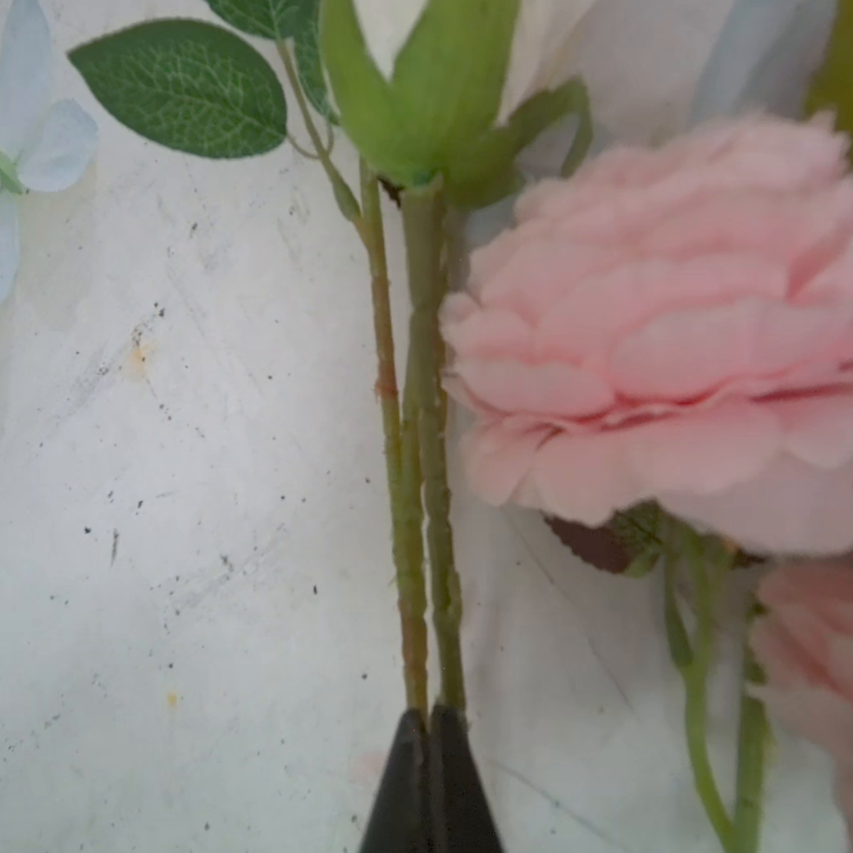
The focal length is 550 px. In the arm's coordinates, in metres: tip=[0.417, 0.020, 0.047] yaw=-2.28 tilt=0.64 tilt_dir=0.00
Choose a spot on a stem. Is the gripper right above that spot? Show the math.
Stem: pixel (452, 673)
Going straight down, the gripper lands at: (500, 653)
Gap right in the picture ≈ -0.008 m
Gap up in the picture ≈ -0.003 m
Picture right, in the arm's axes = (cos(yaw), sin(yaw)) = (cos(-2.28), sin(-2.28)) = (-0.651, -0.759)
Picture up, in the arm's axes = (-sin(yaw), cos(yaw)) = (0.759, -0.651)
Move = gap right · picture right + gap up · picture up = -0.008 · (-0.651, -0.759) + (-0.003) · (0.759, -0.651) = (0.003, 0.008) m
New position = tip + move = (0.417, 0.020) + (0.003, 0.008) = (0.420, 0.028) m
Length of the move = √(0.003² + 0.008²) = 0.009 m
Lined up (within 0.02 m)? 0.009 < 0.02, so yes
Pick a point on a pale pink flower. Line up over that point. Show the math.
Pale pink flower: pixel (698, 352)
Going straight down, the gripper lands at: (500, 653)
Gap right in the picture ≈ 0.041 m
Gap up in the picture ≈ 0.058 m
Picture right, in the arm's axes = (cos(yaw), sin(yaw)) = (cos(-2.28), sin(-2.28)) = (-0.651, -0.759)
Picture up, in the arm's axes = (-sin(yaw), cos(yaw)) = (0.759, -0.651)
Move = gap right · picture right + gap up · picture up = 0.041 · (-0.651, -0.759) + 0.058 · (0.759, -0.651) = (0.017, -0.069) m
New position = tip + move = (0.417, 0.020) + (0.017, -0.069) = (0.434, -0.049) m
Length of the move = √(0.017² + (-0.069)²) = 0.071 m
Lined up already (within 0.02 m)? 0.071 ≥ 0.02, so no
